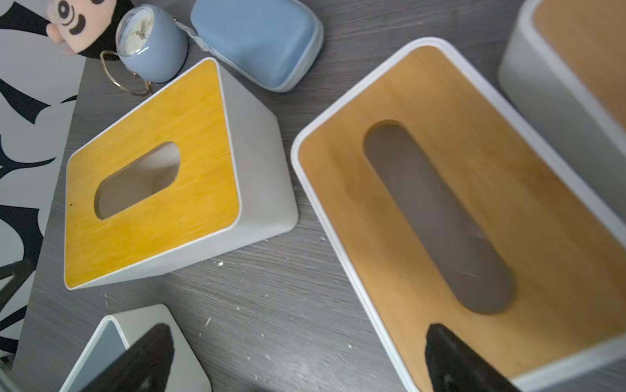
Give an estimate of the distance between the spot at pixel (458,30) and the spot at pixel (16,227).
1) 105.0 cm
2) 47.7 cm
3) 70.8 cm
3
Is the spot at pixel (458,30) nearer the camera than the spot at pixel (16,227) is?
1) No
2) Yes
2
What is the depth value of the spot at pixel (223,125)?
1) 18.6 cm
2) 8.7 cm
1
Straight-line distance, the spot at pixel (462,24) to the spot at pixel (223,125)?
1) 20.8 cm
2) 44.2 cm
1
